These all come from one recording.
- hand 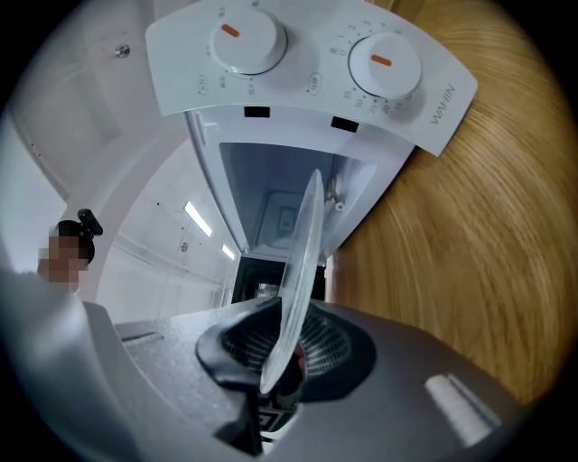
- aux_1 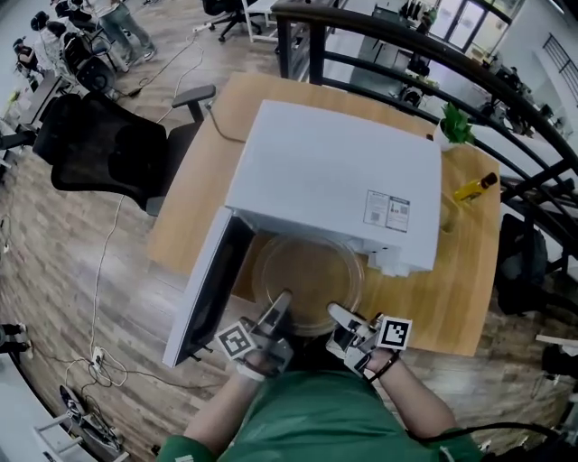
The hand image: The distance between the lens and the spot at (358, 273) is 21.4 centimeters.
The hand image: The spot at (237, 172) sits 17.8 centimeters from the camera.
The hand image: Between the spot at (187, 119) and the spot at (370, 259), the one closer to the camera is the spot at (187, 119).
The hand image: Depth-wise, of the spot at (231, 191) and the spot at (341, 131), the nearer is the spot at (341, 131).
